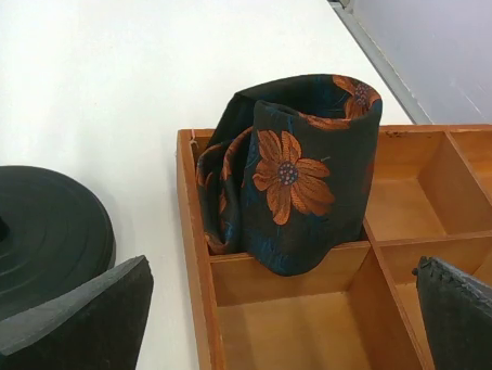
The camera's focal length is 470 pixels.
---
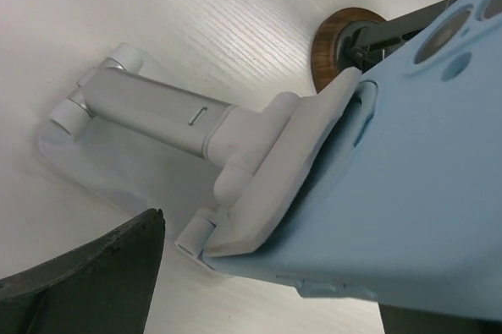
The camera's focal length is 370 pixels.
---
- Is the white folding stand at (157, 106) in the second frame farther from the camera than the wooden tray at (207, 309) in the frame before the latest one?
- nope
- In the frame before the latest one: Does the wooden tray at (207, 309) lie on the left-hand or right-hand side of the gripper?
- left
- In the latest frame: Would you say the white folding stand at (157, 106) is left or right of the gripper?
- left
